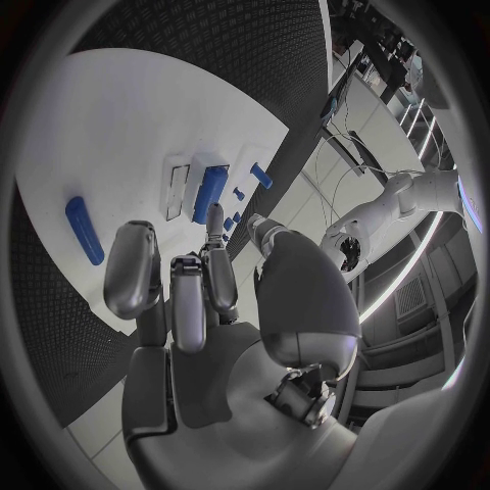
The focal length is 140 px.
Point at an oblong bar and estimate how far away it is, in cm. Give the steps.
Position in the image: (210, 192)
Endpoints: (198, 189), (220, 197)
Apparent span = √((220 − 198)² + (197 − 189)²) = 23 px
True span ≈ 2.5 cm
Distance = focal length × true span ÷ apparent span = 140 × 2.5 ÷ 23 = 15.2 cm
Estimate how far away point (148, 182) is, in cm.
9.9
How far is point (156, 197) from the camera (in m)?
0.117
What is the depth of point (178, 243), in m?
0.199
